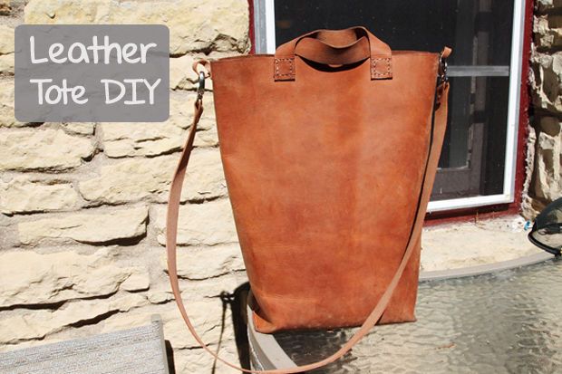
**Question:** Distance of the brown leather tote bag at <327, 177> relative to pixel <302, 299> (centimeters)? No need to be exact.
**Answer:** 19 cm

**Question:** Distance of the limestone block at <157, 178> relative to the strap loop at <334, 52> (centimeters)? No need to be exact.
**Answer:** 47 cm

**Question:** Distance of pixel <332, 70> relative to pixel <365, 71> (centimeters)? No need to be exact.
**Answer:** 5 cm

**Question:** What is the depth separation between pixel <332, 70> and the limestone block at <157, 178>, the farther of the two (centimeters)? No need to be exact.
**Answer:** 29 cm

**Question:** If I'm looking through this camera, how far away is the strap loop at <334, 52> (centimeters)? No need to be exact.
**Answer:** 116 cm

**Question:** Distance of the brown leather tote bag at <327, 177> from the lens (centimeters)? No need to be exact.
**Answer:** 119 cm

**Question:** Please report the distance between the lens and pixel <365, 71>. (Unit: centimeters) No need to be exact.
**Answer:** 118 cm

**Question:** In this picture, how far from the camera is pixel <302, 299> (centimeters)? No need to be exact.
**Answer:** 122 cm

